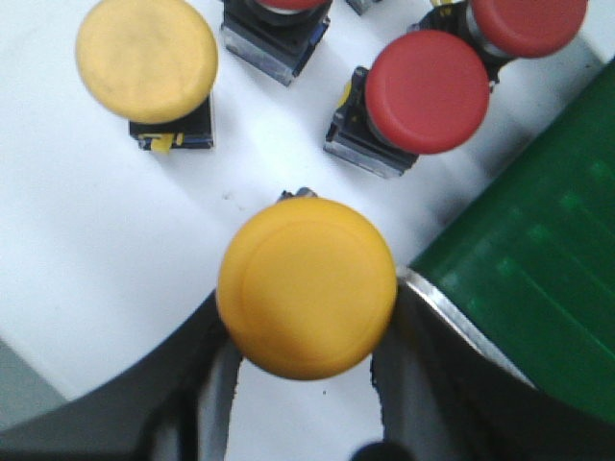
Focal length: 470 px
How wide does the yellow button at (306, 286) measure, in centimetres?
3.9 centimetres.
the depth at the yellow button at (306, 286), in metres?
0.100 metres.
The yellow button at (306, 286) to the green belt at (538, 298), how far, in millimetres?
90 millimetres.
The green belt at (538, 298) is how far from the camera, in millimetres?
151 millimetres.
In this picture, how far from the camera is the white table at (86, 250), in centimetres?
20.0 centimetres.
